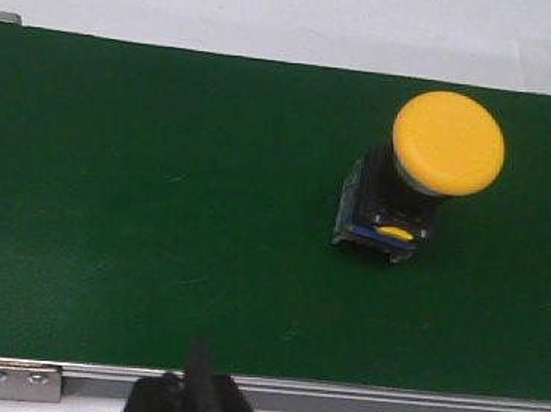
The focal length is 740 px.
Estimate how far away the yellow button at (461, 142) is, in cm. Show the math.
Physical span ~ 3.5 cm
Endpoints: (393, 142), (503, 142)
Span in pixels = 503 - 393 = 110 px
Distance = focal length * physical span / span in pixels = 740 * 3.5 / 110 = 23.5 cm
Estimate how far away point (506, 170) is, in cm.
33.8
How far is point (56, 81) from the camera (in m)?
0.321
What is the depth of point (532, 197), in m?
0.335
